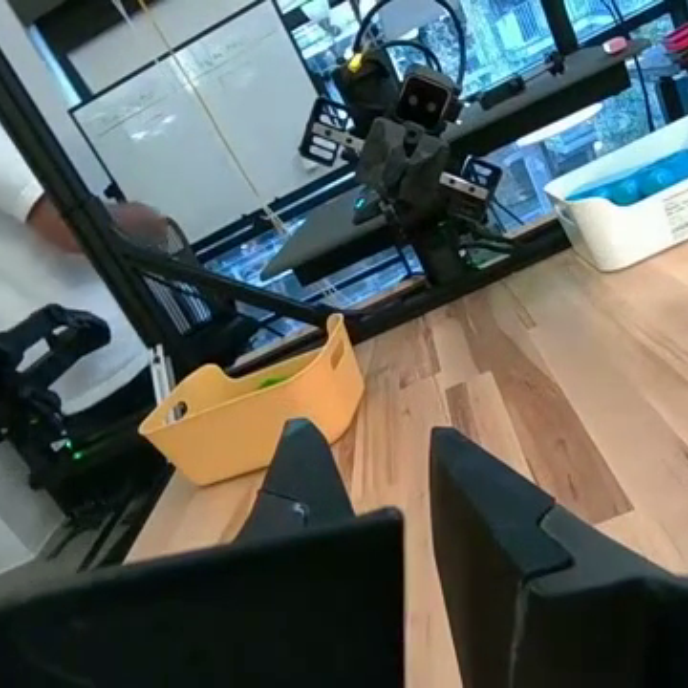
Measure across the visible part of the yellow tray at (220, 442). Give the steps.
True span ≈ 20.1 cm
Edge pixels: (156, 448), (357, 369)
Apparent span = √((357 - 156)² + (448 - 369)²) = 216 px
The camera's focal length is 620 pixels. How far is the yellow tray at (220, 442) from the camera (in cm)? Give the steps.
Distance = focal length · true span / apparent span = 620 · 20.1 / 216 = 57.7 cm
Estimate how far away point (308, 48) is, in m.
3.193
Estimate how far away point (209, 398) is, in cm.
70.7
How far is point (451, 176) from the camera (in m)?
0.592
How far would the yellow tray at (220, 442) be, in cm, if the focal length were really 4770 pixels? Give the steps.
Distance = focal length · true span / apparent span = 4770 · 20.1 / 216 = 443.9 cm
